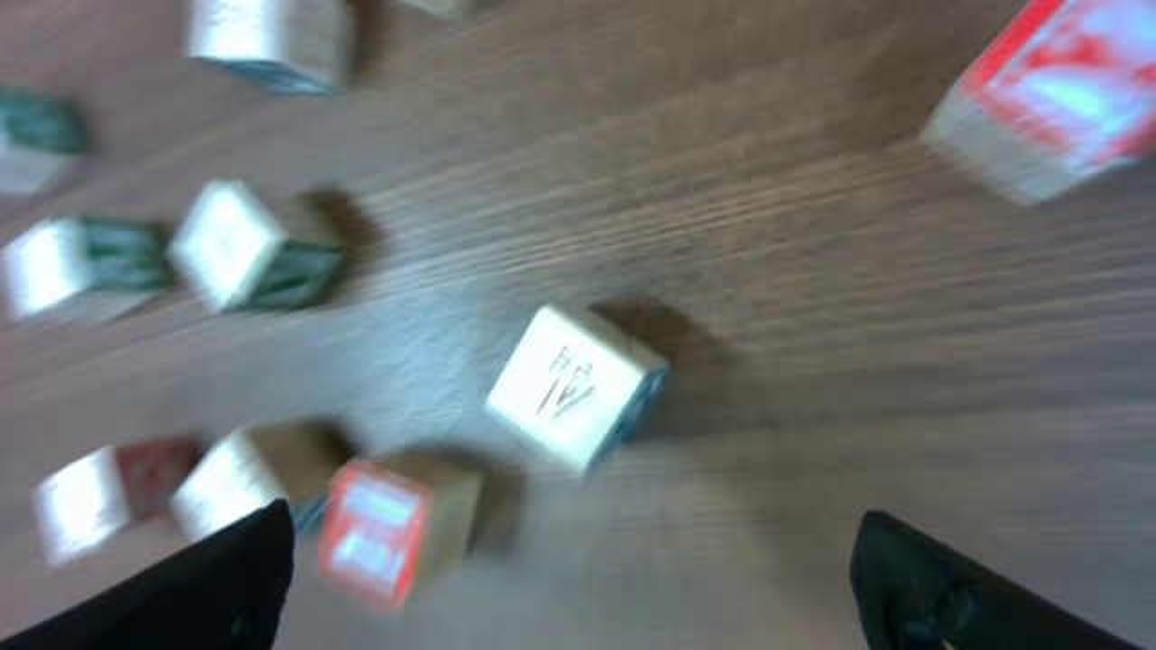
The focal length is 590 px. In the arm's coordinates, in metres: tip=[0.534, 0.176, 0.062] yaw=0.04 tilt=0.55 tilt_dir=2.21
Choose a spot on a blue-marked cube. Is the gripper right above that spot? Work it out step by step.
Blue-marked cube: at (577, 383)
Going straight down, the gripper lands at: (657, 456)
Error right in the picture ≈ -0.013 m
Error up in the picture ≈ 0.023 m
Picture right, in the arm's axes = (cos(yaw), sin(yaw)) = (cos(0.04), sin(0.04)) = (0.999, 0.040)
Picture up, in the arm's axes = (-sin(yaw), cos(yaw)) = (-0.040, 0.999)
Move = error right × picture right + error up × picture up = -0.013 × (0.999, 0.040) + 0.023 × (-0.040, 0.999) = (-0.014, 0.022) m
Goal = tip + move = (0.534, 0.176) + (-0.014, 0.022) = (0.520, 0.198) m
Distance to move = √((-0.014)² + 0.022²) = 0.026 m
Lined up (within 0.02 m)? 0.026 ≥ 0.02, so no
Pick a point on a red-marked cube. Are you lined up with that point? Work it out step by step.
Red-marked cube: at (391, 524)
Going straight down, the gripper lands at: (657, 456)
Error right in the picture ≈ -0.066 m
Error up in the picture ≈ -0.017 m
Picture right, in the arm's axes = (cos(yaw), sin(yaw)) = (cos(0.04), sin(0.04)) = (0.999, 0.040)
Picture up, in the arm's axes = (-sin(yaw), cos(yaw)) = (-0.040, 0.999)
Move = error right × picture right + error up × picture up = -0.066 × (0.999, 0.040) + (-0.017) × (-0.040, 0.999) = (-0.065, -0.020) m
Goal = tip + move = (0.534, 0.176) + (-0.065, -0.020) = (0.469, 0.156) m
Distance to move = √((-0.065)² + (-0.020)²) = 0.068 m
Lined up (within 0.02 m)? 0.068 ≥ 0.02, so no
